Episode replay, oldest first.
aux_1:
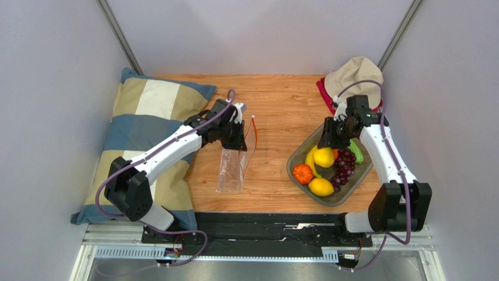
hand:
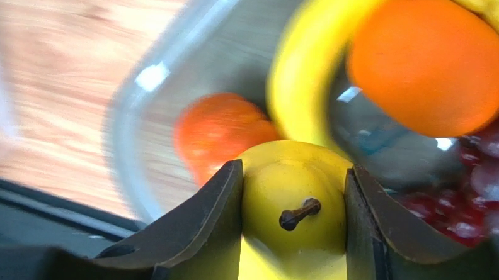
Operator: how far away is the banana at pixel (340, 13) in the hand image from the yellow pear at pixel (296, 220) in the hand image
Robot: 12.5 cm.
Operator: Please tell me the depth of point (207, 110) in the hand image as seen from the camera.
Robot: 25.0 cm.
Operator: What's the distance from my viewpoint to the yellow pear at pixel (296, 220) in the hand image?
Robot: 12.0 cm.
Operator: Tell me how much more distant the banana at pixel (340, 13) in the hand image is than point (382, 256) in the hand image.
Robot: 13.1 cm.
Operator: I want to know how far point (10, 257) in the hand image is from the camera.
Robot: 3.6 cm.
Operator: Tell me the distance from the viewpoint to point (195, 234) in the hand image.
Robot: 8.5 cm.
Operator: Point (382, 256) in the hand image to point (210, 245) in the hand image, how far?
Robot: 3.5 cm.
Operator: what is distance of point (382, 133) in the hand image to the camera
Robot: 26.6 cm.
